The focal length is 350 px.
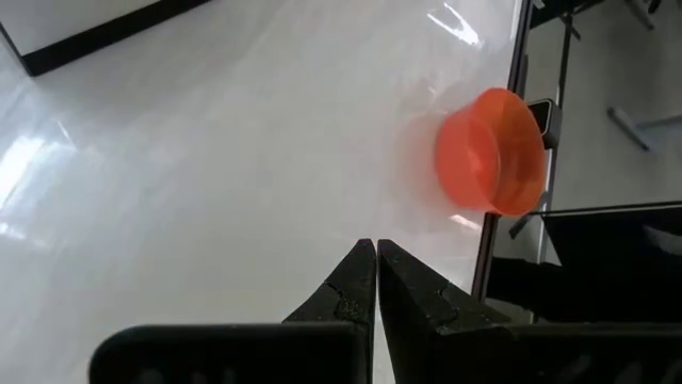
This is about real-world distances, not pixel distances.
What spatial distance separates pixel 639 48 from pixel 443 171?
411.8cm

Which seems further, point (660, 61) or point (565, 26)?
point (660, 61)

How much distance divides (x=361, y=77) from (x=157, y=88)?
160 mm

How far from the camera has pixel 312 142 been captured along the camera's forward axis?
26.5 centimetres

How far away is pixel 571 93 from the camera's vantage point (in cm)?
243.0

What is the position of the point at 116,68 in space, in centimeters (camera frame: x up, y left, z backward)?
(7.4, 13.2, -19.9)

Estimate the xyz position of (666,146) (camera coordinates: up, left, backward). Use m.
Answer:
(0.474, -3.137, -3.325)

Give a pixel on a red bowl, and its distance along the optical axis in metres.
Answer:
(490,149), 0.372 metres

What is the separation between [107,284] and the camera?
0.618 feet

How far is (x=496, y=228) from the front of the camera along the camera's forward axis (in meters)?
0.376

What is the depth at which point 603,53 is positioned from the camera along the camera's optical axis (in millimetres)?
2774

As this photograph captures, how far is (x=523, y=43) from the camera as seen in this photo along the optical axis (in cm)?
43.8

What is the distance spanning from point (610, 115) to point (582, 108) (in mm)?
455

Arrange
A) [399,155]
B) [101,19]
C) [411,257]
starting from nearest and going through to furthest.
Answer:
[411,257]
[101,19]
[399,155]

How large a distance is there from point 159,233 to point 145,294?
0.036 meters

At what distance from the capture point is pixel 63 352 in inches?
6.95

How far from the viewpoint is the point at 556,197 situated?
2187mm

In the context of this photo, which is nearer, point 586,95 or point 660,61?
point 586,95
